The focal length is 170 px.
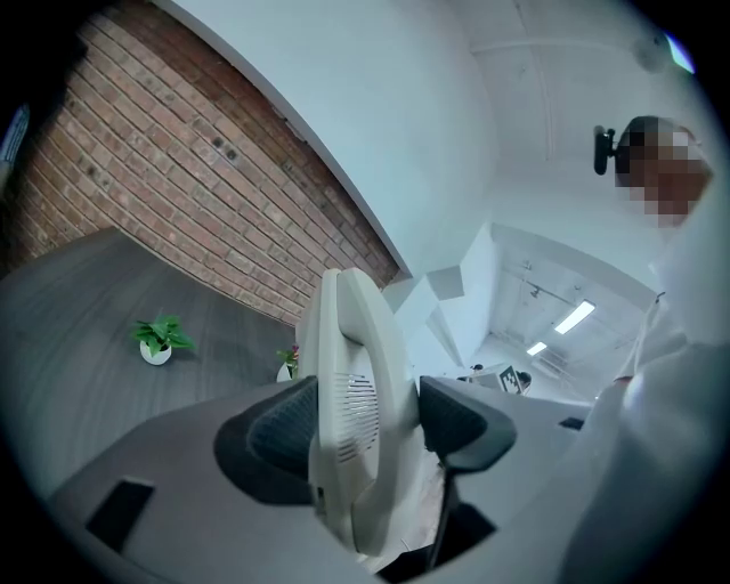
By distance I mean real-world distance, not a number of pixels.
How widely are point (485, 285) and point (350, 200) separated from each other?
231.5 centimetres

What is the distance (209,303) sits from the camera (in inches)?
18.41

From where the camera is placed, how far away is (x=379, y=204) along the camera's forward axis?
69.9 centimetres

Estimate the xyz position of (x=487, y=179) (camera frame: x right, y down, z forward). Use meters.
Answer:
(1.066, -1.000, 1.157)

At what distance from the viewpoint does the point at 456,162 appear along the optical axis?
0.854 meters

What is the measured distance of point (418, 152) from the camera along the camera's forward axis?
2.221ft

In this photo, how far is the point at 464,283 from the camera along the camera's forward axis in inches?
42.67

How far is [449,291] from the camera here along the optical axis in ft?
3.851

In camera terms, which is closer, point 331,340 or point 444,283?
point 331,340

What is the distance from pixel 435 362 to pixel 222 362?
3030 millimetres

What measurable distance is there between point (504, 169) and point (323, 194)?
1.732m

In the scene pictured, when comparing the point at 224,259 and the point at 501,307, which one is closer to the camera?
the point at 224,259

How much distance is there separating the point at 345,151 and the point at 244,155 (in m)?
0.360

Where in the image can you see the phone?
(355, 376)

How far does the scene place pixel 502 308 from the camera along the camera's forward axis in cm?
344.7

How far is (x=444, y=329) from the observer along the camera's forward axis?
1.980m

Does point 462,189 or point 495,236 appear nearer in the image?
point 462,189

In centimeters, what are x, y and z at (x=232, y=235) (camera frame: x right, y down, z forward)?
(-49.9, -21.7, 53.1)
